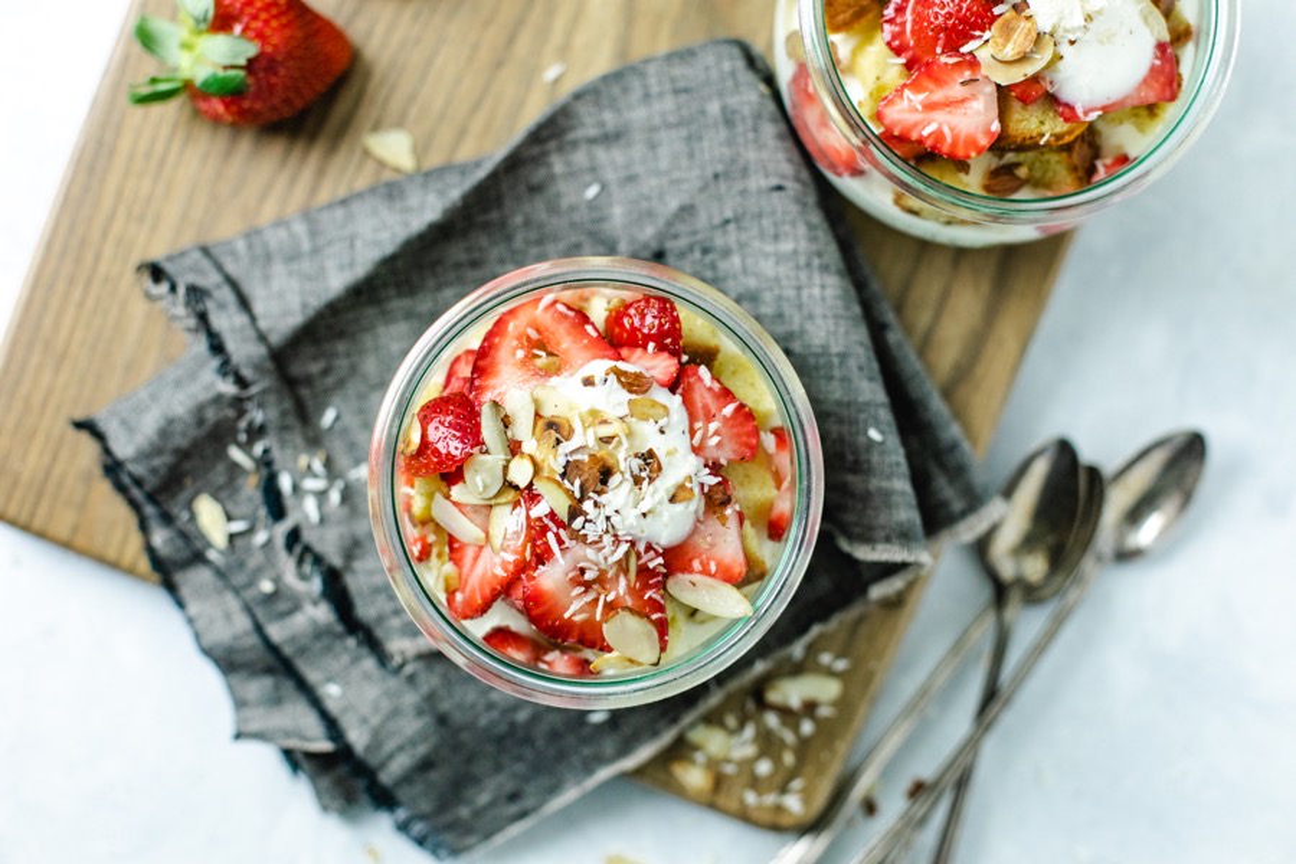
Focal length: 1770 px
Input: Estimate the actual length of the sliced almond at x=709, y=595. Report lengths in mm. No need to be exact. Use a full sentence.
Output: Measured along its longest side, the sliced almond at x=709, y=595 is about 21 mm.
Input: Estimate the actual length of the whipped cream dollop at x=630, y=452. Report lengths in mm. No need to be exact. Use a full sentence.
Output: Measured along its longest side, the whipped cream dollop at x=630, y=452 is about 45 mm.
Input: Jaw opening for the glass jar at x=464, y=336? Report lengths in mm. No need to be exact. Use a full sentence.
Output: The width of the glass jar at x=464, y=336 is 110 mm.
Input: Determine the distance from the sliced almond at x=709, y=595 to the glass jar at x=464, y=336. Report lengths in mm. No need to be exact. Use a full sentence.
Output: The Euclidean distance from the sliced almond at x=709, y=595 to the glass jar at x=464, y=336 measures 90 mm.
Input: Camera distance of the whipped cream dollop at x=630, y=452? Report lengths in mm. No need to be exact. Use a full sentence.
Output: The whipped cream dollop at x=630, y=452 has a depth from the camera of 396 mm.
